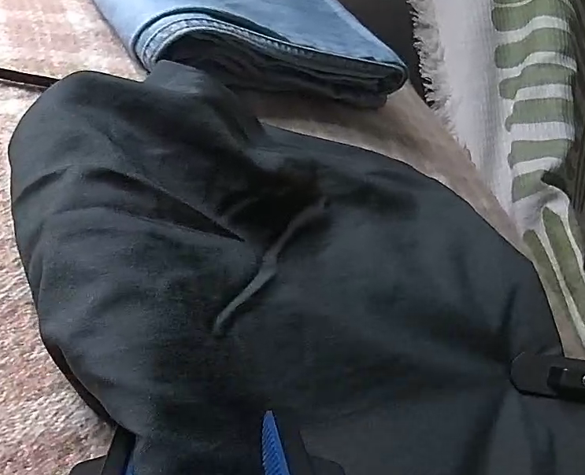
(1) Tell me the distance between the camera and the point at (38,130).
A. 6.8cm
B. 12.7cm
Solution: B
(2) Compare the depth of the point at (349,339) and the point at (286,64). Which is farther?
A. the point at (286,64)
B. the point at (349,339)
Solution: A
(3) Which is the more faraway one, the point at (172,125) or the point at (38,140)?
A. the point at (38,140)
B. the point at (172,125)
Solution: B
(4) Report the depth value at the point at (74,462).
A. 3.7cm
B. 10.5cm
C. 6.3cm
D. 2.2cm
Solution: B
